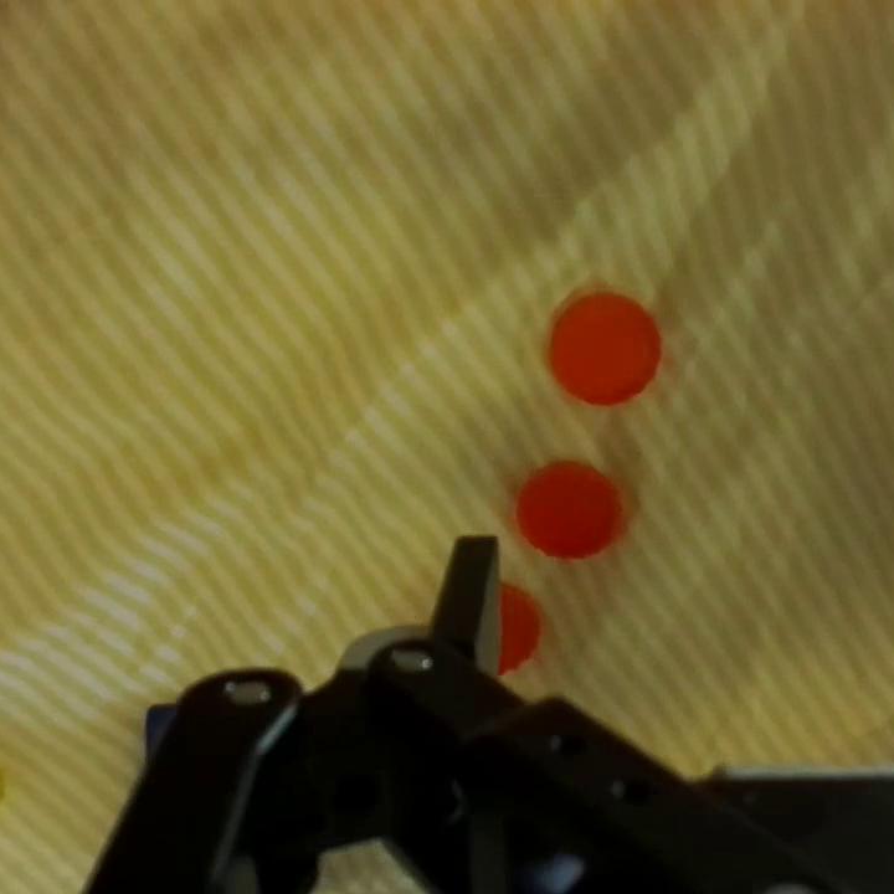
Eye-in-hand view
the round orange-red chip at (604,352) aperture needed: 3 centimeters.
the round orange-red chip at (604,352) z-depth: 26 centimeters.
